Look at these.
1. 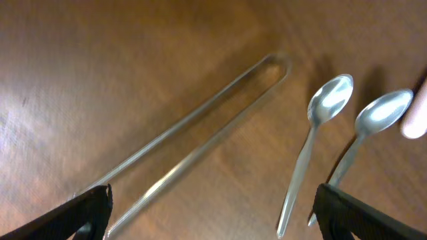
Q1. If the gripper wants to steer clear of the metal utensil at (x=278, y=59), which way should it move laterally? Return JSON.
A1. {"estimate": "left"}

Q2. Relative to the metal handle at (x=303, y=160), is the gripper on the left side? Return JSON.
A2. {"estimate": true}

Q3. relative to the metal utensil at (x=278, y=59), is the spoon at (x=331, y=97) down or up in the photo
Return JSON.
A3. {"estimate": "down"}

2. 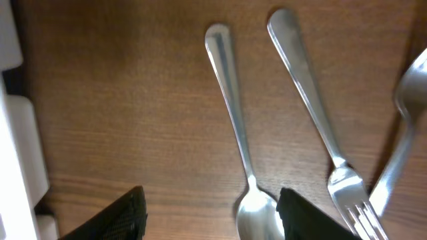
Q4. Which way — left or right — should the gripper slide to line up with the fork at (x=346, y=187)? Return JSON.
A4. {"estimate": "right"}

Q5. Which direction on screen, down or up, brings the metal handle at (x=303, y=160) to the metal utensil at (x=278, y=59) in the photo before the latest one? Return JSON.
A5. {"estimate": "up"}

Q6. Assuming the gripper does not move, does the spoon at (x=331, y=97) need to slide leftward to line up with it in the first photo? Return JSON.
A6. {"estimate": true}

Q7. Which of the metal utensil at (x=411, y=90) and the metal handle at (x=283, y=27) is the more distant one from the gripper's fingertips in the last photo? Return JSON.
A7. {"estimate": "metal utensil"}

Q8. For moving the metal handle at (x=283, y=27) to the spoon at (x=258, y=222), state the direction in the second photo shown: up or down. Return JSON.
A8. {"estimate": "down"}

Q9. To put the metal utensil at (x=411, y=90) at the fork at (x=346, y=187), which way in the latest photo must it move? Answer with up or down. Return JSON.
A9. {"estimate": "down"}

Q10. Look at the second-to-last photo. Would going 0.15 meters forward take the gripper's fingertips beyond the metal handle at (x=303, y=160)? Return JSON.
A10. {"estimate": true}

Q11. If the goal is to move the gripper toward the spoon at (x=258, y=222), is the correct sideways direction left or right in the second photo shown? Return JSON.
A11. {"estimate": "right"}

